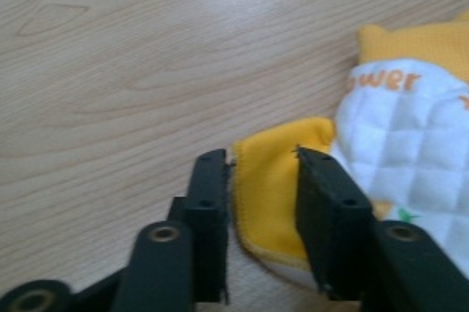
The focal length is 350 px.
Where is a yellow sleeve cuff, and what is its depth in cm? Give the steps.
Position in the image: (271, 196)
Edges: (265, 264), (286, 124)
Span in pixels = sqrt((286 - 265)^2 + (264 - 124)^2) = 142 px
Real span ≈ 3.9 cm
Distance from the camera = focal length * real span / span in pixels = 350 * 3.9 / 142 = 9.6 cm
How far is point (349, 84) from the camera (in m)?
0.10
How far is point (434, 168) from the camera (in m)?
0.08
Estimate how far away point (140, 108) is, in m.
0.13
